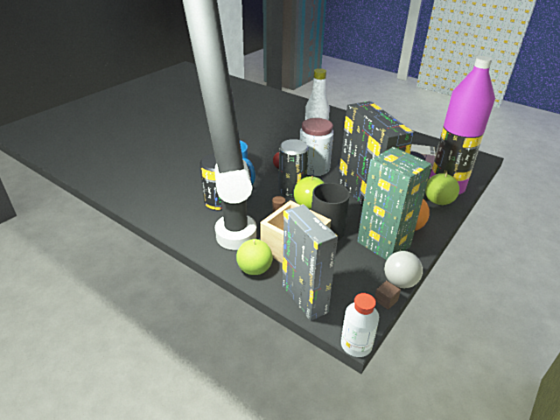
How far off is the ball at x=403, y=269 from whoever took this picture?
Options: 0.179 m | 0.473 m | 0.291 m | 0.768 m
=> 0.768 m
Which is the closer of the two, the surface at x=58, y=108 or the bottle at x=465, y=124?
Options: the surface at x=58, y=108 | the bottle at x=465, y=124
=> the bottle at x=465, y=124
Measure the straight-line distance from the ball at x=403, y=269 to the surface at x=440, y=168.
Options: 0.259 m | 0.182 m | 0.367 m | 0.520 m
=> 0.367 m
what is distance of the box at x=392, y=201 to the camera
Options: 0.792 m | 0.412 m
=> 0.792 m
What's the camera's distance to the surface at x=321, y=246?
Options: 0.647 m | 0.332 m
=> 0.647 m
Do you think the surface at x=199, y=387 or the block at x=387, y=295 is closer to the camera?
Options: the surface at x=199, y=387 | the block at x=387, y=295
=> the block at x=387, y=295
